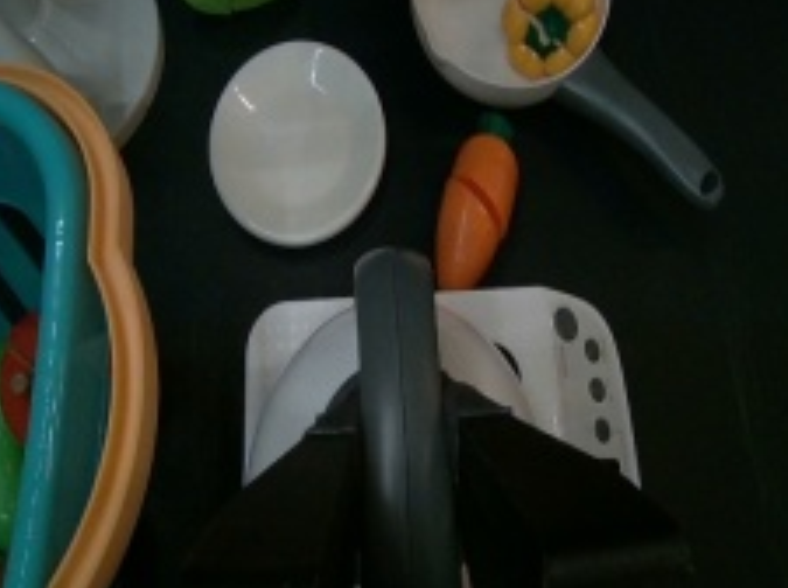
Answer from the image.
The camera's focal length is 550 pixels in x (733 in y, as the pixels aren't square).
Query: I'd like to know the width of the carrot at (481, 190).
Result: 31 millimeters
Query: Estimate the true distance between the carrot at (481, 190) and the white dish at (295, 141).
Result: 108 millimeters
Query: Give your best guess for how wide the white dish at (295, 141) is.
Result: 96 millimeters
